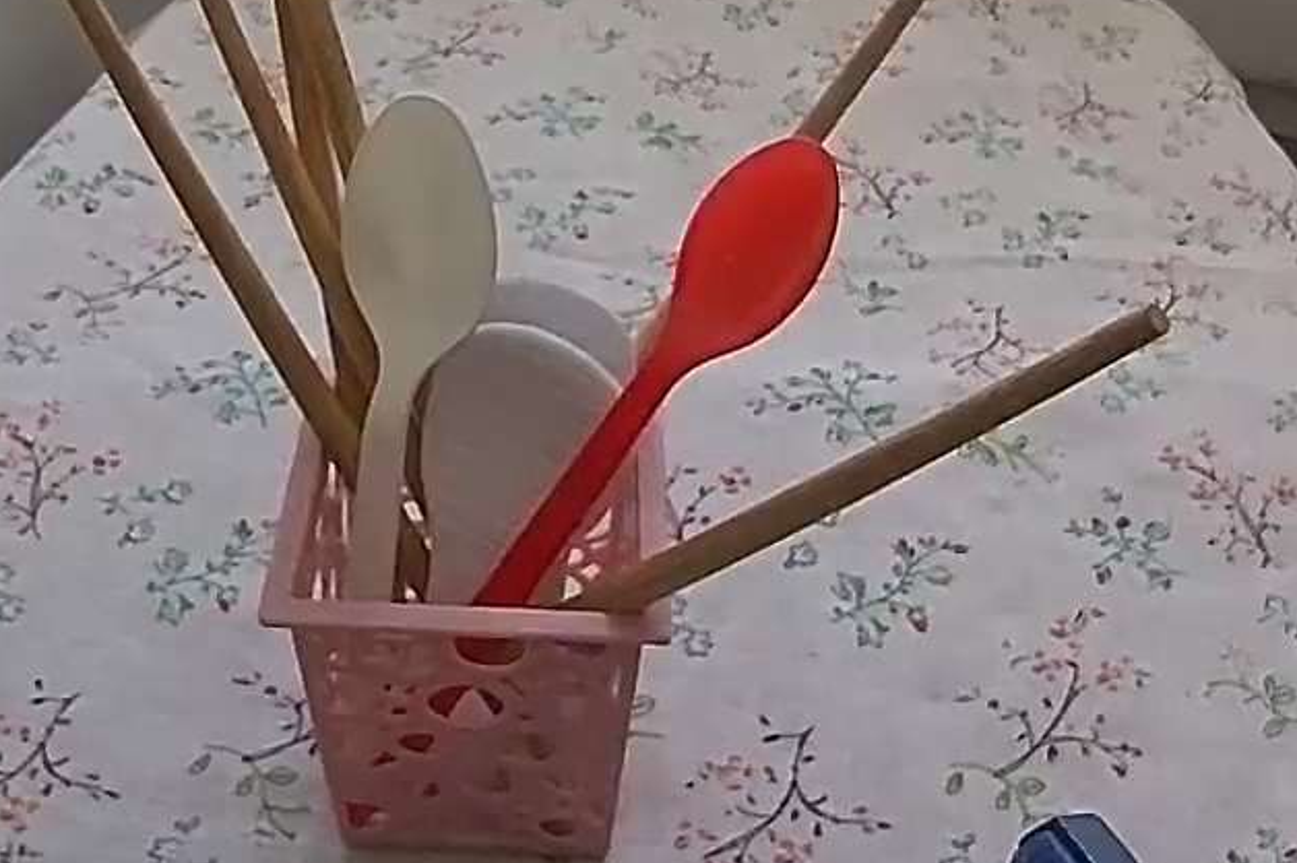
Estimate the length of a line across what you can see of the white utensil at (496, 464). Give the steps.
True size ≈ 3.0 cm
Edges: (425, 412), (541, 497)
Size in pixels = √((541 - 425)² + (497 - 412)²) = 144 px
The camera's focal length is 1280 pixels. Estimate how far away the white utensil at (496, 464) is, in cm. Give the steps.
Distance from the camera = focal length · true size / size in pixels = 1280 · 3.0 / 144 = 26.7 cm
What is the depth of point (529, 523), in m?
0.265
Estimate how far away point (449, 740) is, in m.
0.271
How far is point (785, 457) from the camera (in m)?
0.408
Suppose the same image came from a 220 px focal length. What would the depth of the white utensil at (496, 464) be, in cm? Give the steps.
Distance from the camera = focal length · true size / size in pixels = 220 · 3.0 / 144 = 4.6 cm
